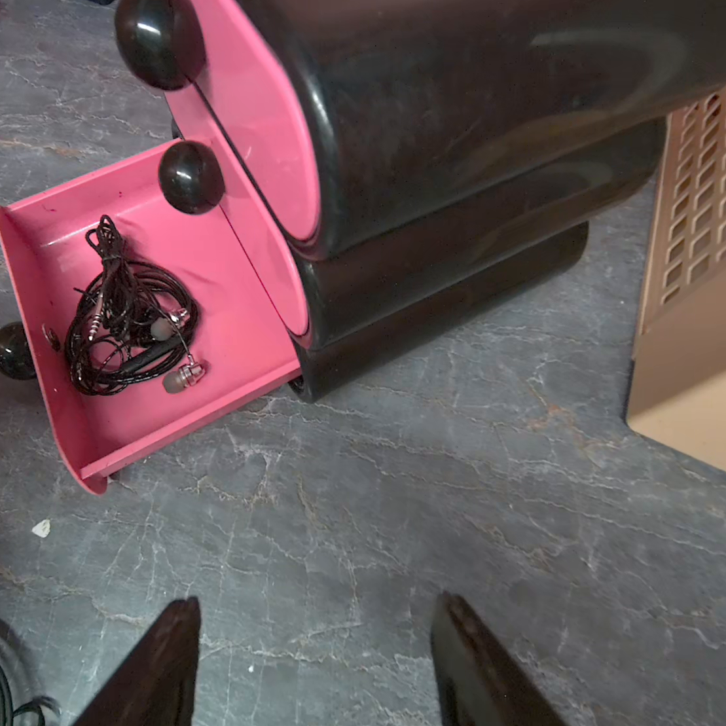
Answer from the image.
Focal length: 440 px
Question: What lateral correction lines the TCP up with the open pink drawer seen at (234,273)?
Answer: 2.1 inches left

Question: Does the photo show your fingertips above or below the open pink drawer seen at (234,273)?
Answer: below

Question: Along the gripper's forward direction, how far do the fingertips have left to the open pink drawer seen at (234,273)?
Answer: ~8.8 inches

